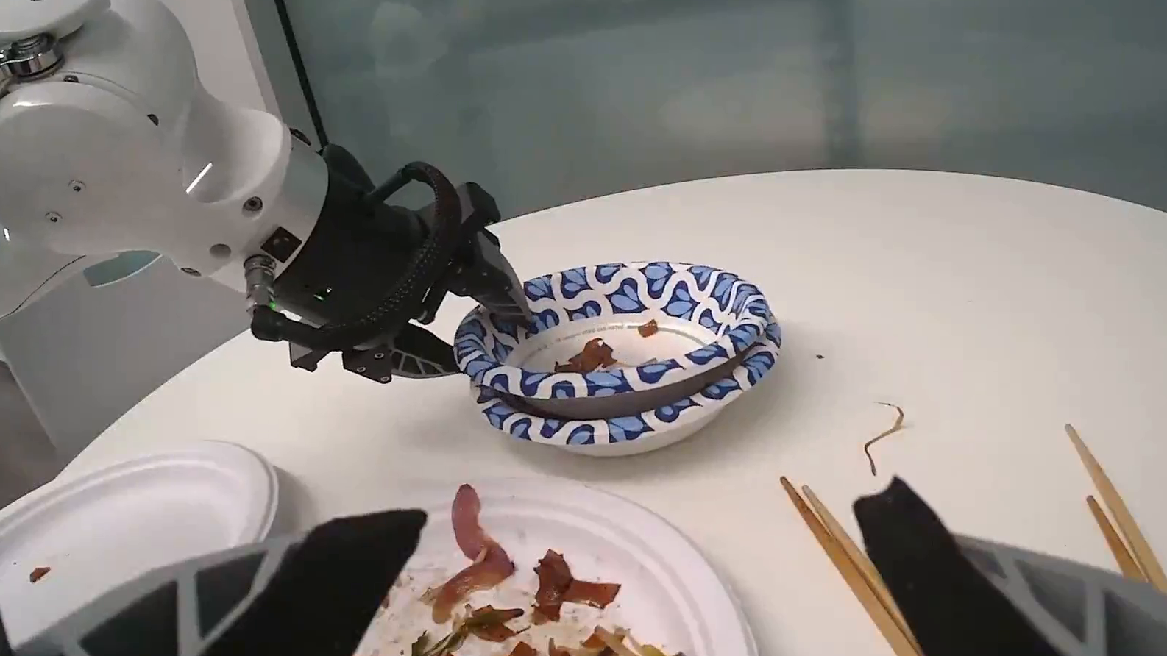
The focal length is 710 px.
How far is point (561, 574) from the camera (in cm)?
31.3
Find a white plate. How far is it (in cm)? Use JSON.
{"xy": [655, 568], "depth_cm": 29.3}
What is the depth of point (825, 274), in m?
0.556
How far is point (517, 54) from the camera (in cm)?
100.9
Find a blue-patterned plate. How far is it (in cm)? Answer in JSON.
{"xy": [498, 365], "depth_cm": 39.4}
